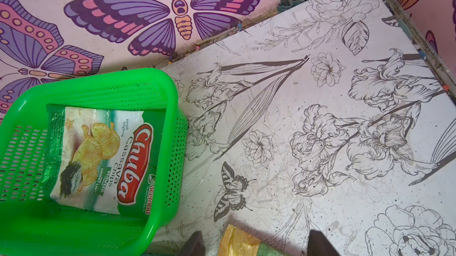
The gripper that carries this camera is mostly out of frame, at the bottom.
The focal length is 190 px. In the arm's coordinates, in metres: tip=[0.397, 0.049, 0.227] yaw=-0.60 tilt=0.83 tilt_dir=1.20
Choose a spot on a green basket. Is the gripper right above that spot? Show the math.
Green basket: at (35, 227)
Spot straight below the gripper: (293, 218)
Error right in the image ≈ -0.413 m
Error up in the image ≈ -0.017 m
Image right, in the arm's axes = (cos(yaw), sin(yaw)) = (cos(-0.60), sin(-0.60)) = (0.825, -0.565)
Image up, in the arm's axes = (-sin(yaw), cos(yaw)) = (0.565, 0.825)
Move = error right · image right + error up · image up = -0.413 · (0.825, -0.565) + (-0.017) · (0.565, 0.825) = (-0.350, 0.219) m
Goal = tip + move = (0.397, 0.049) + (-0.350, 0.219) = (0.047, 0.268) m
Length of the move = √((-0.350)² + 0.219²) = 0.413 m
Lined up (within 0.02 m)? 0.413 ≥ 0.02, so no
